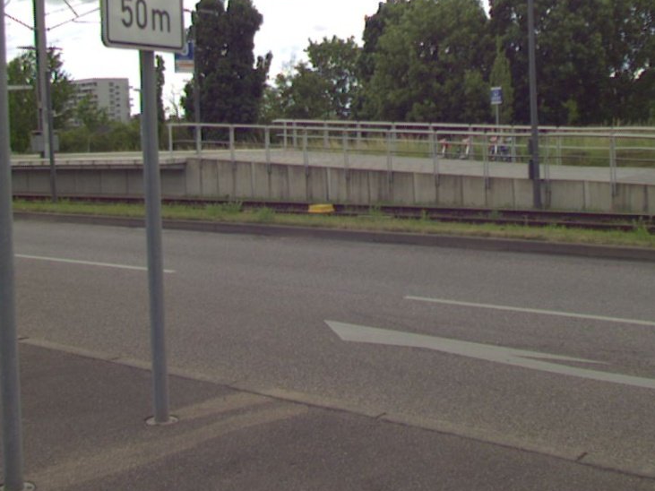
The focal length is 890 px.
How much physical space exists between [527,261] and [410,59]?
1295 inches

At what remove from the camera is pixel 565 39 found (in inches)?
1644

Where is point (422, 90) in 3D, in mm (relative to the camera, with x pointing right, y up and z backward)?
(4585, 7274, -42804)

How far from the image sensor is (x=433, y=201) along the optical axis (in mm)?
19619

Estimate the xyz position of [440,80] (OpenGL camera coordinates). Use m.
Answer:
(6.28, 8.90, -48.91)

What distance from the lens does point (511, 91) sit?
1507 inches

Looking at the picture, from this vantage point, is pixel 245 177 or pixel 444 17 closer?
pixel 245 177

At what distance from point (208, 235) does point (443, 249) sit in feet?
13.5

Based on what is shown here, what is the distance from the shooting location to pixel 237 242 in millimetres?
13039

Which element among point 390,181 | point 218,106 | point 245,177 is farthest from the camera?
point 218,106

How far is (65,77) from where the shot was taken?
52799mm

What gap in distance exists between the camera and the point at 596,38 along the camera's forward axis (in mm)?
42485

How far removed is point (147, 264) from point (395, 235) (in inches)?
134

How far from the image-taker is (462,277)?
9370mm

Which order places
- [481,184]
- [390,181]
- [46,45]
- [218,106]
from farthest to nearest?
[218,106]
[46,45]
[390,181]
[481,184]

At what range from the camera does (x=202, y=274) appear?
32.3ft

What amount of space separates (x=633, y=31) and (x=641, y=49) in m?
2.66

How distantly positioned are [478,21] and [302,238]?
3516cm

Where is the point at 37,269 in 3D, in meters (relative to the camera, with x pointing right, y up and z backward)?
(-3.43, -0.26, -10.63)

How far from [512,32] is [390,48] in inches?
241

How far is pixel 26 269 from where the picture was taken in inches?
419
